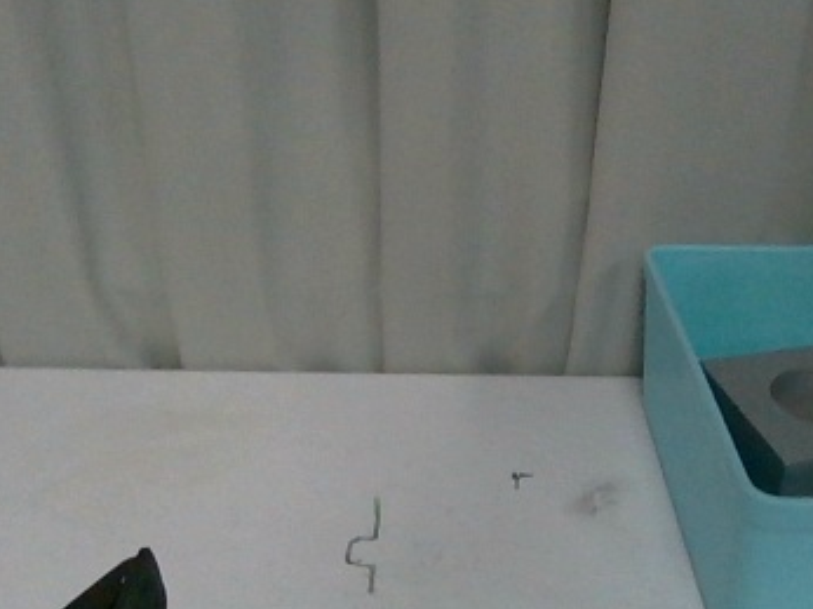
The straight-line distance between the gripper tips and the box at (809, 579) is 32 centimetres.
